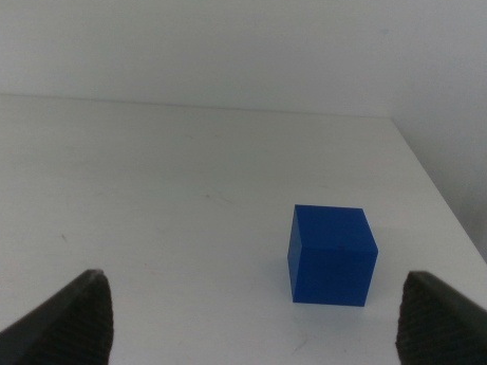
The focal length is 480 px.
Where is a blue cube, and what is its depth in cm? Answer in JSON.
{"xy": [329, 253], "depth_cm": 31.5}
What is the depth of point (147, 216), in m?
0.42
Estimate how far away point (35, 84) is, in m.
0.64
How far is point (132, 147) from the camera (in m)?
0.53
